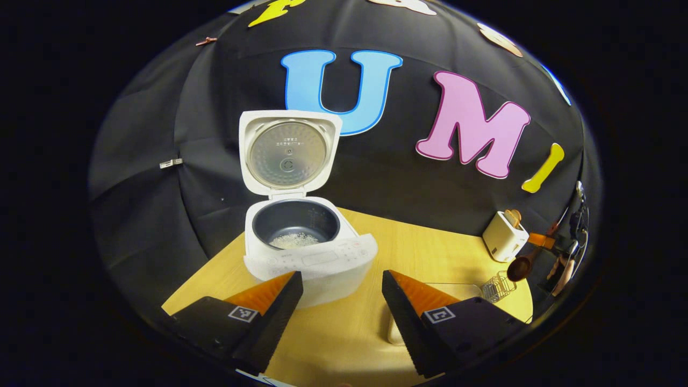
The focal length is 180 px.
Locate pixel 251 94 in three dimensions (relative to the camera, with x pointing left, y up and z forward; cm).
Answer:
(30.2, 38.5, 40.3)

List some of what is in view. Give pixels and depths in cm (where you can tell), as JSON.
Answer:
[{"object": "toaster", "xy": [502, 235]}, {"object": "white rice cooker", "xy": [317, 263], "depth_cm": 23.3}, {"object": "wooden table", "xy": [419, 258], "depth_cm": 49.4}, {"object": "spoon", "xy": [517, 269]}, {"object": "pale flat tray", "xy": [459, 291], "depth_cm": 35.1}, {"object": "wire chopstick holder", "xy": [497, 286]}]

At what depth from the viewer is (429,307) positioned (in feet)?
0.248

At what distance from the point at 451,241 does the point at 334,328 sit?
562 millimetres

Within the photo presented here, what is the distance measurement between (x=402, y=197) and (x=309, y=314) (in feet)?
1.611

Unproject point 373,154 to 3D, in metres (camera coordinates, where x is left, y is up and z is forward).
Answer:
(-0.085, 0.146, 0.483)

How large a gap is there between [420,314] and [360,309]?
1.062 ft

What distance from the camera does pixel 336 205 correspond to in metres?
0.670

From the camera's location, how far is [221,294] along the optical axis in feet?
0.872

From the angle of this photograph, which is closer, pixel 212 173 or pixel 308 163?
pixel 308 163

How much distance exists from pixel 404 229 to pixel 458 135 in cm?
43.3

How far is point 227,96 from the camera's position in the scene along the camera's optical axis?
0.411 m

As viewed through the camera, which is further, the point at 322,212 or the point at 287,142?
the point at 322,212

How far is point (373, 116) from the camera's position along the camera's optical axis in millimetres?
401

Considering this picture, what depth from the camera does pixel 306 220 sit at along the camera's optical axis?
1.599 ft

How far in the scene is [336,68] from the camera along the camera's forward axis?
32.7 centimetres

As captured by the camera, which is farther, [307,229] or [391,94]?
[307,229]

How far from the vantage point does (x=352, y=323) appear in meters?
0.275
